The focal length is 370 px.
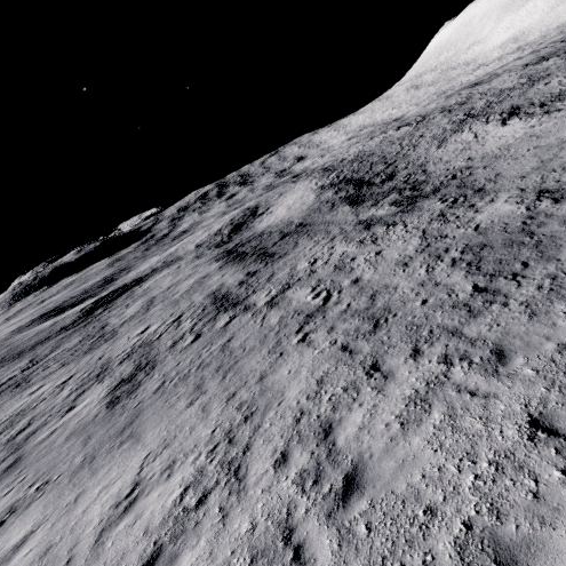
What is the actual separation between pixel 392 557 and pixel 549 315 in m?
6.26

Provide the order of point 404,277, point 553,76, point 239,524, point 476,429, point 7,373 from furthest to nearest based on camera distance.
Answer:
point 553,76 > point 7,373 > point 404,277 > point 239,524 > point 476,429

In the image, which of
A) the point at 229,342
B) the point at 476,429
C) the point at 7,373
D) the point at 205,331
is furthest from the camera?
the point at 7,373

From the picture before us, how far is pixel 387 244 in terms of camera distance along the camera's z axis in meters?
19.8

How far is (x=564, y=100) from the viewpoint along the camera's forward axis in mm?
35330

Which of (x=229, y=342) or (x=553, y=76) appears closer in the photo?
(x=229, y=342)

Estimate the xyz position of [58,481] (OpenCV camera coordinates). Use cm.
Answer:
(-736, 646, 1222)

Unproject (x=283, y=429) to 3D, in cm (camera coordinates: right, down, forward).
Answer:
(-3, 346, 907)

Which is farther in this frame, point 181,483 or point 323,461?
point 181,483

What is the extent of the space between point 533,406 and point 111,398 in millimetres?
16676

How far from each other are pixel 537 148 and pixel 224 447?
93.2 ft

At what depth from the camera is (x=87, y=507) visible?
1000cm

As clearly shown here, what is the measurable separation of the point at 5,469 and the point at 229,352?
10401 mm

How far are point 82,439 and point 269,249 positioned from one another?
21.5 m

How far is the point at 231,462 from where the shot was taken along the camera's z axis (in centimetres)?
880

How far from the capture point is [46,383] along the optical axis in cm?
2515

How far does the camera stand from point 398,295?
1334 centimetres

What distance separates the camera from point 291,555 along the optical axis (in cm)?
586

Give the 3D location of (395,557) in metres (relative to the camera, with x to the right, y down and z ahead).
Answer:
(1.43, 3.52, 5.11)

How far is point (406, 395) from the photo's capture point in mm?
8130

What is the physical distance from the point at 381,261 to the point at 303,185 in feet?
150

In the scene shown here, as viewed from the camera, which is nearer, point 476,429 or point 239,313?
point 476,429

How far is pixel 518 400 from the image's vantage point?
21.5ft
